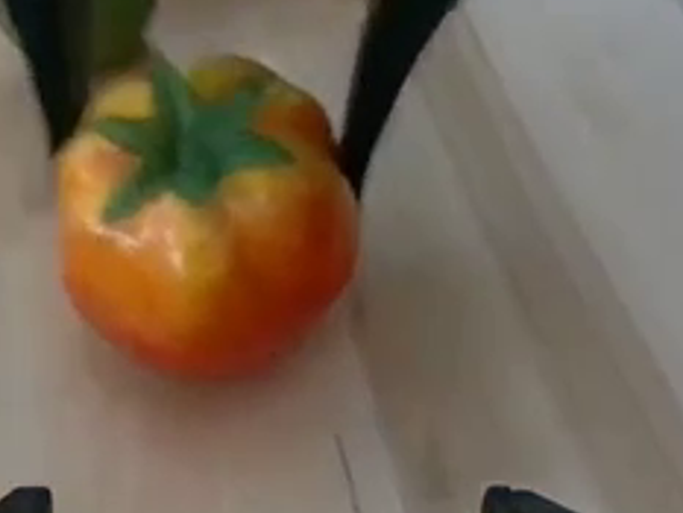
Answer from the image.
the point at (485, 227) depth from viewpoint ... 29 centimeters
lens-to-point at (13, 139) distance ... 32 centimeters
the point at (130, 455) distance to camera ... 24 centimeters
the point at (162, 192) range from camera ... 22 centimeters
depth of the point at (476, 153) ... 31 centimeters
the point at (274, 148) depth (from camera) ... 23 centimeters
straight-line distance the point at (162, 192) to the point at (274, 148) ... 3 centimeters
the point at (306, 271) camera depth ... 23 centimeters
